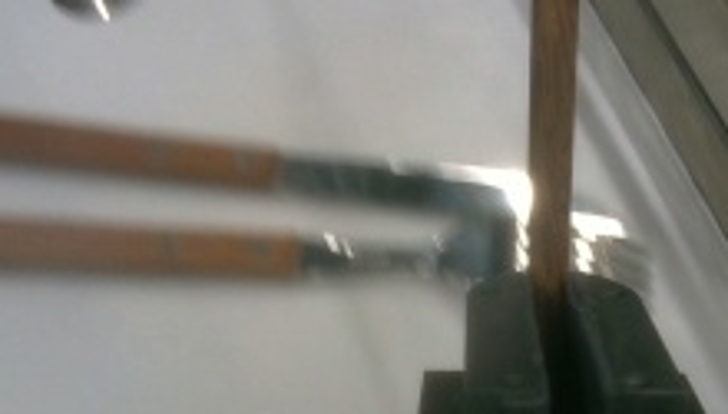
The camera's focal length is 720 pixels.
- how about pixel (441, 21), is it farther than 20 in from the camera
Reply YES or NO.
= NO
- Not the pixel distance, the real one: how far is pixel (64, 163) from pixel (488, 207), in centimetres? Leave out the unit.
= 12.9
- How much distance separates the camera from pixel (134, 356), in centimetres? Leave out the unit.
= 21.4
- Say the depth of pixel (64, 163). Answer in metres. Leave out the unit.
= 0.237
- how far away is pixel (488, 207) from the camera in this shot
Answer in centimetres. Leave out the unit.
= 21.8
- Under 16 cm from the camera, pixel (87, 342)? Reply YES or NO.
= NO
